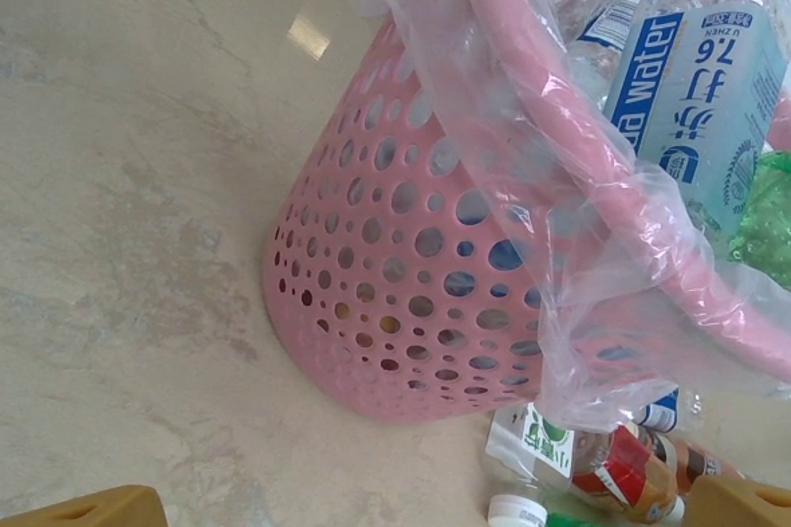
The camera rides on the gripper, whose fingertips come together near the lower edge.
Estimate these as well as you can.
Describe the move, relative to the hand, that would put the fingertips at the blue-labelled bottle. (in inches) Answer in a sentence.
Head 4.0 inches to the right, 2.4 inches up and 5.7 inches forward.
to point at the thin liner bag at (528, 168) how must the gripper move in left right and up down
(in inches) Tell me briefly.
Roughly 1.2 inches to the right and 1.7 inches up.
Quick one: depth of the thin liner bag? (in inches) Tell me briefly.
About 5.8 inches from the camera.
